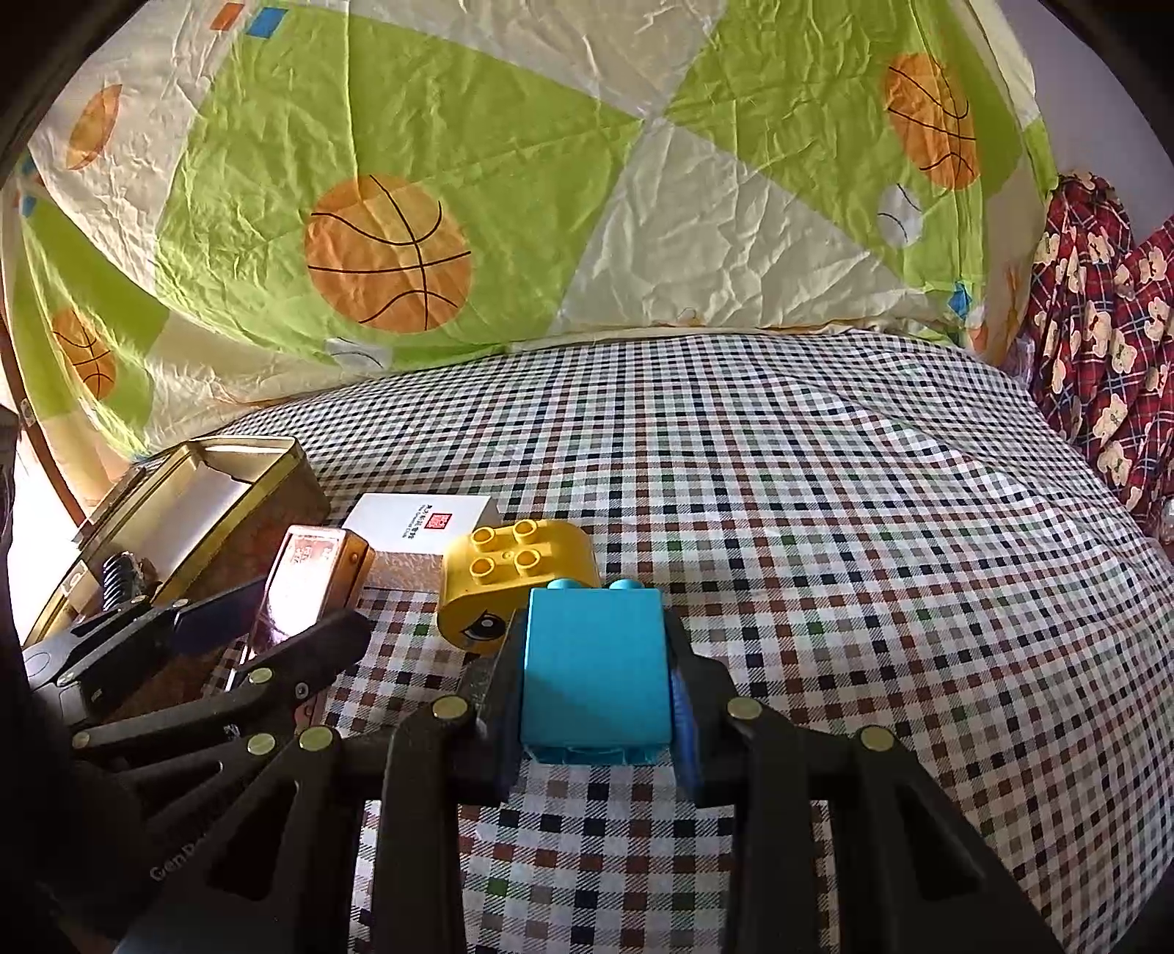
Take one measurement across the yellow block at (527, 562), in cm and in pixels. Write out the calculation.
True size ≈ 6.2 cm
Opposite edges: (439, 618), (581, 529)
Size in pixels = √((581 − 439)² + (618 − 529)²) = 168 px
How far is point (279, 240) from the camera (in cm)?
28.0
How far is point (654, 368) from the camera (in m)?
0.35
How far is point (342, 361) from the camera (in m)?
0.39
